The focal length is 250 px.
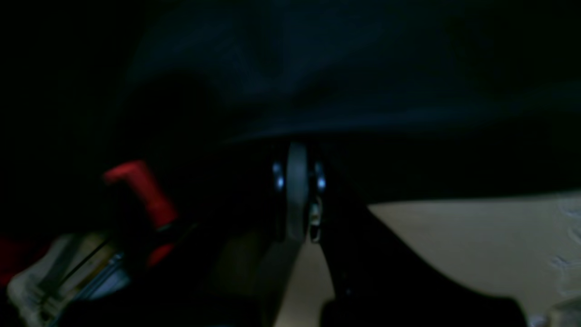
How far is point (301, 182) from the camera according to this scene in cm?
9.3

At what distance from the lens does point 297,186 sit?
9.3cm
